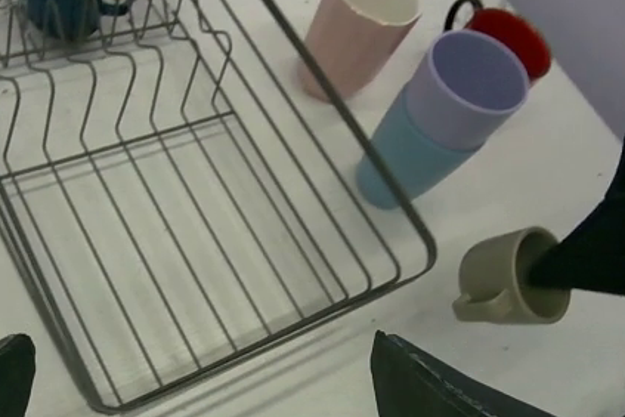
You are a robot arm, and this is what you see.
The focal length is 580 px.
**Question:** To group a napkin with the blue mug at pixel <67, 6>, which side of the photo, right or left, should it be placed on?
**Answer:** left

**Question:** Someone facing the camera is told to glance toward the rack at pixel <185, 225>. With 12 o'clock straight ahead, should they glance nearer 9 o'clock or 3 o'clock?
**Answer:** 3 o'clock

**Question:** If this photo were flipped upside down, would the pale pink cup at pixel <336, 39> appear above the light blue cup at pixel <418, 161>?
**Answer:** no

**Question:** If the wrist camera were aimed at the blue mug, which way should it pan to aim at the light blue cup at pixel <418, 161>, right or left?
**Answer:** right

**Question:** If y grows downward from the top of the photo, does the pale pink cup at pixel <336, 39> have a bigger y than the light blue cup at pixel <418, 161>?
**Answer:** no

